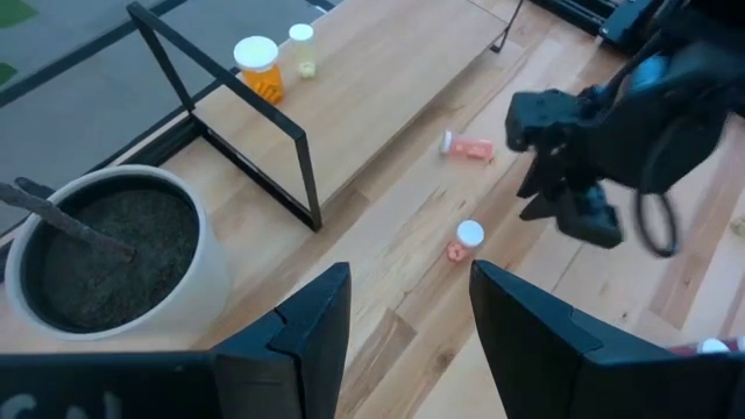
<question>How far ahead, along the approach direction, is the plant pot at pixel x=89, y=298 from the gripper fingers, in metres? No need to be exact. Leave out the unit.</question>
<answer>0.14</answer>
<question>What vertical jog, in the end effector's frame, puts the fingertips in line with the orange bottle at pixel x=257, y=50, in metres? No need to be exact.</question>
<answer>up 0.08</answer>
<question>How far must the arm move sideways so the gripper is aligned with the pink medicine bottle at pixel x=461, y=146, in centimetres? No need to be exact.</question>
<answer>right 10</answer>
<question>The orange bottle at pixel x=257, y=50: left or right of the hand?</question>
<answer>left</answer>
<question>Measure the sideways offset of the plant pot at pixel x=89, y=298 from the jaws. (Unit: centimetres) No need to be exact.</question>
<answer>left 22</answer>
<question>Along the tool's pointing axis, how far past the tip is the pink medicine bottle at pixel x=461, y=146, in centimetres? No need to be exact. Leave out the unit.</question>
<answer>40</answer>
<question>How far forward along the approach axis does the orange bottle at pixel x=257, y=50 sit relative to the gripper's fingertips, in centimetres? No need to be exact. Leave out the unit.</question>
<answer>33</answer>
